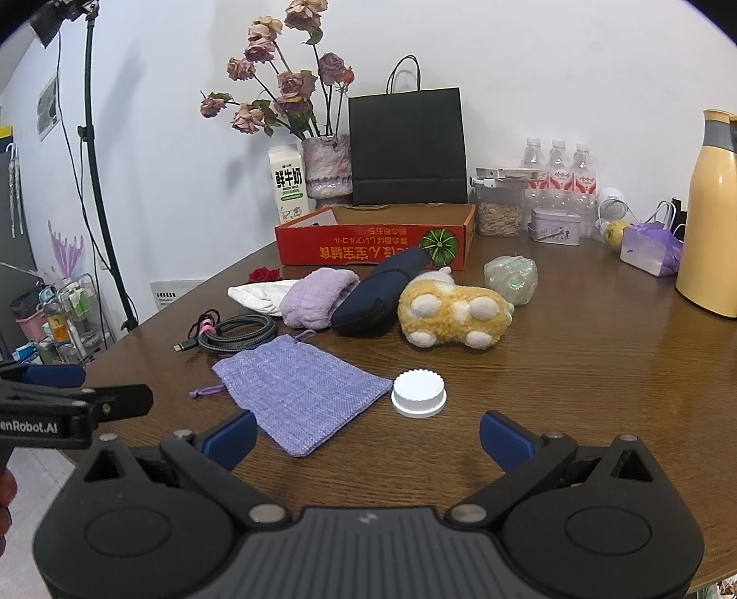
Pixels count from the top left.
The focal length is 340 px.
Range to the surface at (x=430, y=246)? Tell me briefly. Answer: 492 millimeters from the camera.
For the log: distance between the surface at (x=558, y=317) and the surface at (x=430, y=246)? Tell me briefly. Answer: Straight line: 219 millimeters.
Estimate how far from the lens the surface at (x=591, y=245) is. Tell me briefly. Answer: The depth is 613 millimeters.
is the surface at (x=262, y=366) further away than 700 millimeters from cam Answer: no
